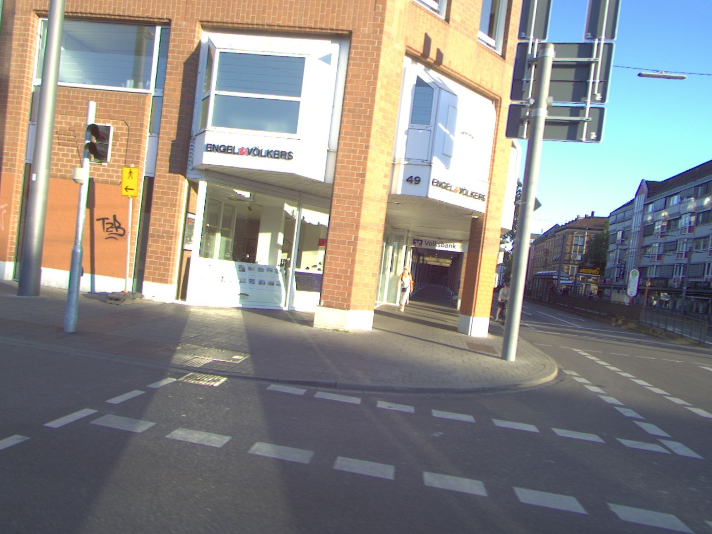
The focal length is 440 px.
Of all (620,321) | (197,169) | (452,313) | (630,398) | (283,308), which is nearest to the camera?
(630,398)

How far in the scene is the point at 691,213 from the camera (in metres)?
54.0

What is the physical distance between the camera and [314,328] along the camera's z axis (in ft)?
31.3

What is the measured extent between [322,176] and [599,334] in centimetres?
1454

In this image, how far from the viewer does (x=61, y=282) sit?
10.8 meters

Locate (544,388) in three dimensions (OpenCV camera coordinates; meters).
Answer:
(3.08, 1.91, 7.15)

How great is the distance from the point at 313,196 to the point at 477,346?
5.95 m

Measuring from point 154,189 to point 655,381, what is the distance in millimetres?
11795

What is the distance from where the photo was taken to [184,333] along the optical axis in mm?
7576

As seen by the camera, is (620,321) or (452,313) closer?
(452,313)

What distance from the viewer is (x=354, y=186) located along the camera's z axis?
32.8 feet

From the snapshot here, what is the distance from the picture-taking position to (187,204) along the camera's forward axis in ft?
35.7

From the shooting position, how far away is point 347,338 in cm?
878

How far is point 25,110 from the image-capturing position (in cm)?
1101

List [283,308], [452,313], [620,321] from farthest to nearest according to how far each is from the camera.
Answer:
1. [620,321]
2. [452,313]
3. [283,308]

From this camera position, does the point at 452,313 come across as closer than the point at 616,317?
Yes

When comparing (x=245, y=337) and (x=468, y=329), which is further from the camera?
(x=468, y=329)

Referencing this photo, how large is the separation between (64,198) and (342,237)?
7.00 m

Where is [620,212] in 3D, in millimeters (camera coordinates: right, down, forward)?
(44823, -8915, 75054)

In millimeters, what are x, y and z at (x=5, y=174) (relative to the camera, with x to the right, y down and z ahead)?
(-8805, -2229, 10974)

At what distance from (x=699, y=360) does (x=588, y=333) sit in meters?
5.52

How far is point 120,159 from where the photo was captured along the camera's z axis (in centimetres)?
1065

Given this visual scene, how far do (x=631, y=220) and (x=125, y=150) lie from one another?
7825cm
